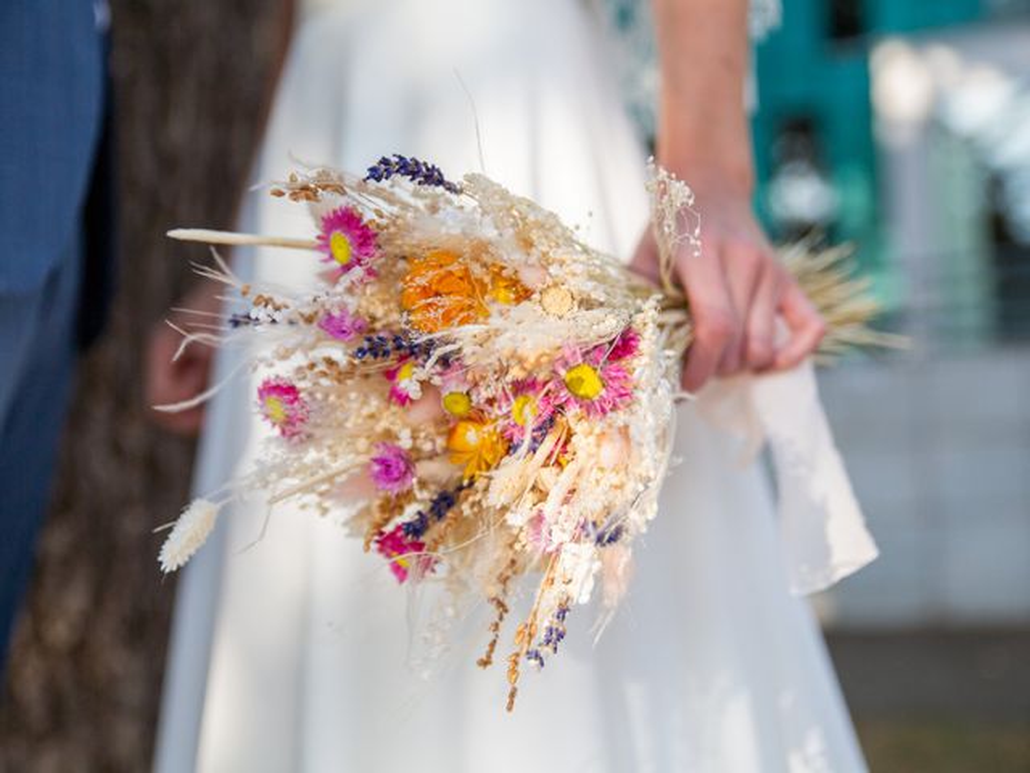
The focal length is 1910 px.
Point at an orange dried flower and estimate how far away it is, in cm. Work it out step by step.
Pixel: (441, 292)
Opposite edges: (404, 277), (488, 311)
Size in the image = sqrt((488 - 404)^2 + (311 - 277)^2) = 91 px
Real size ≈ 4.7 cm
Depth = focal length * real size / size in the image = 1910 * 4.7 / 91 = 98.6 cm
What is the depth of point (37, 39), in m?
1.056
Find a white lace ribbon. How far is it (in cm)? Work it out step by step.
Pixel: (797, 472)
Opposite edges: (753, 377), (845, 575)
Size in the image = sqrt((845 - 753)^2 + (575 - 377)^2) = 218 px
Real size ≈ 13.1 cm
Depth = focal length * real size / size in the image = 1910 * 13.1 / 218 = 114.8 cm
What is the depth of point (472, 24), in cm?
125.4
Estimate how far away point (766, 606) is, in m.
1.207
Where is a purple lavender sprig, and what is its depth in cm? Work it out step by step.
Pixel: (411, 173)
Opposite edges: (372, 165), (461, 189)
Size in the image = sqrt((461 - 372)^2 + (189 - 165)^2) = 92 px
Real size ≈ 4.7 cm
Depth = focal length * real size / size in the image = 1910 * 4.7 / 92 = 97.6 cm
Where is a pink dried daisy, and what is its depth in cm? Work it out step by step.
Pixel: (593, 384)
Opposite edges: (557, 377), (631, 395)
Size in the image = sqrt((631 - 557)^2 + (395 - 377)^2) = 76 px
Real size ≈ 3.8 cm
Depth = focal length * real size / size in the image = 1910 * 3.8 / 76 = 95.5 cm
